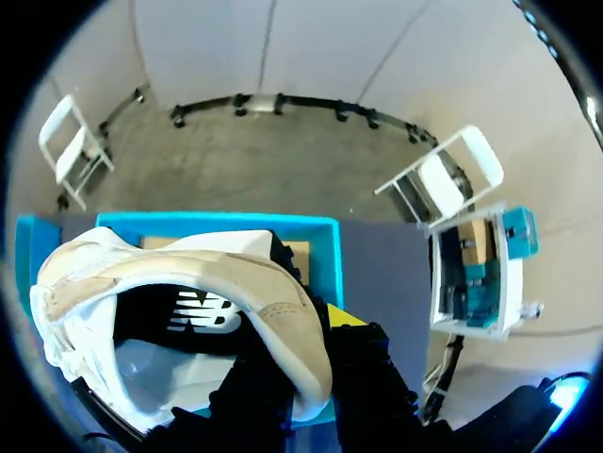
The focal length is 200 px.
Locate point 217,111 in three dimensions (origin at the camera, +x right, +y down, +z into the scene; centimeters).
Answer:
(-76.8, -94.9, 122.0)

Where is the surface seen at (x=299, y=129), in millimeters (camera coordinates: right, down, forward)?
(-116, -772, 1356)

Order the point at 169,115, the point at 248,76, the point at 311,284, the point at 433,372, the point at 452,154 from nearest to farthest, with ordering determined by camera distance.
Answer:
the point at 311,284
the point at 248,76
the point at 169,115
the point at 433,372
the point at 452,154

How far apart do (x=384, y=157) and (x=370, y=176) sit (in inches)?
10.90

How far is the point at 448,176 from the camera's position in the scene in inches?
43.56

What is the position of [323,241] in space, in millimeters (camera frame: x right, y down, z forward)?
(13, 13, 286)

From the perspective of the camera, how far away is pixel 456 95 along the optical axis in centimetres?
109.4

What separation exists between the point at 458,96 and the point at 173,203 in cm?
239.7

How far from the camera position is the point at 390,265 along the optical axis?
1.389ft

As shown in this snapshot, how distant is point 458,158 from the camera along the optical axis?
5.412 ft

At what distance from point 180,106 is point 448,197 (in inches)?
80.59

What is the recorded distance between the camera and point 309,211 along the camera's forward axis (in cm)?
122.9

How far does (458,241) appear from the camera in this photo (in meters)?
1.069

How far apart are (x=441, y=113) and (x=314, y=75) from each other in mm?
1273

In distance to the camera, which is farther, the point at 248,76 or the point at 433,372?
the point at 433,372

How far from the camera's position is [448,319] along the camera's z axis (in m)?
1.103

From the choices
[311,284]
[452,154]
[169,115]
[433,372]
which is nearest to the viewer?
[311,284]

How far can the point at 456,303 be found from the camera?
1.065 meters

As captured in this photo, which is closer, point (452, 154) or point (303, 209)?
point (303, 209)

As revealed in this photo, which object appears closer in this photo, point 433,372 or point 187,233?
point 187,233

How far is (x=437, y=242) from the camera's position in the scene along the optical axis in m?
1.285

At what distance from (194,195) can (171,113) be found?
0.894 m

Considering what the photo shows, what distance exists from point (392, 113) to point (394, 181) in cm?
82.3
